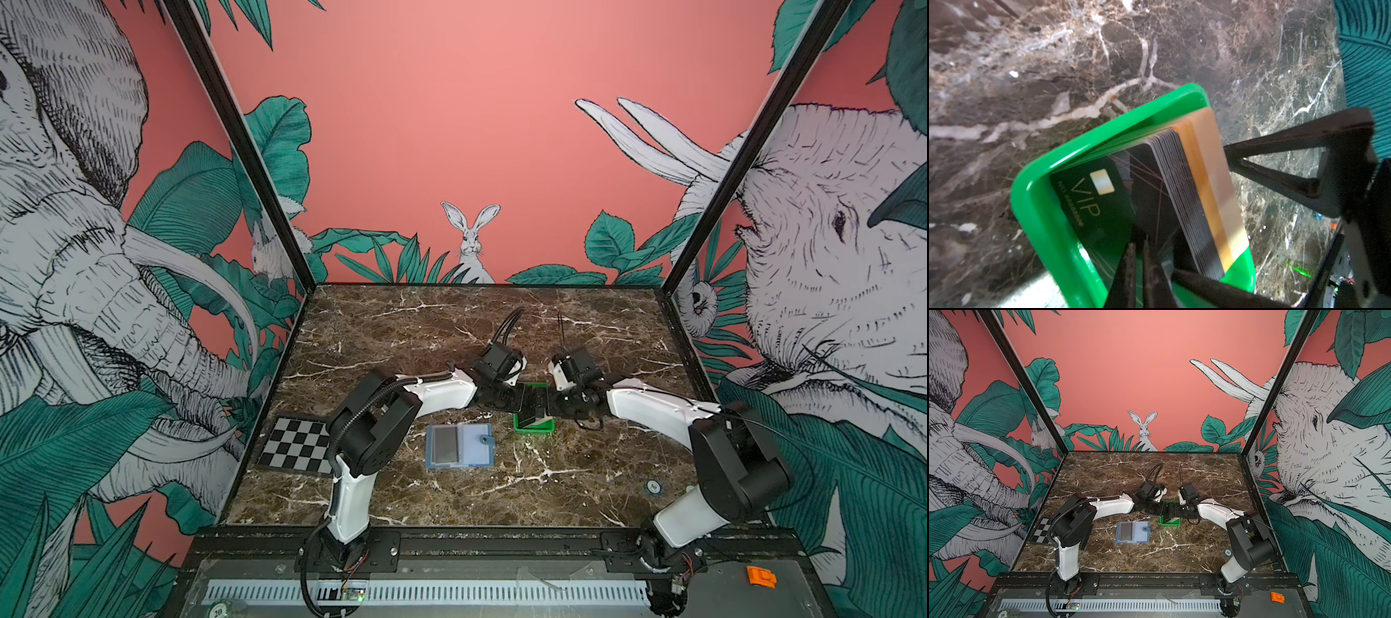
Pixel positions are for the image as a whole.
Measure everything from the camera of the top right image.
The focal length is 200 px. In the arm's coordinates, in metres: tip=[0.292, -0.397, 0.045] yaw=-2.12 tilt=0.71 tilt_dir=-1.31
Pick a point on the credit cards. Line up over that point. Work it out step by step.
Credit cards: pixel (1202, 183)
Going straight down, the gripper lands at: (1109, 230)
Offset right in the picture ≈ 0.028 m
Offset up in the picture ≈ 0.031 m
Picture right, in the arm's axes = (cos(yaw), sin(yaw)) = (cos(-2.12), sin(-2.12)) = (-0.522, -0.853)
Picture up, in the arm's axes = (-sin(yaw), cos(yaw)) = (0.853, -0.522)
Move = offset right × picture right + offset up × picture up = 0.028 × (-0.522, -0.853) + 0.031 × (0.853, -0.522) = (0.012, -0.040) m
Goal = tip + move = (0.292, -0.397) + (0.012, -0.040) = (0.304, -0.437) m
Distance to move = √(0.012² + (-0.040)²) = 0.042 m
Already lined up (within 0.02 m)? 0.042 ≥ 0.02, so no
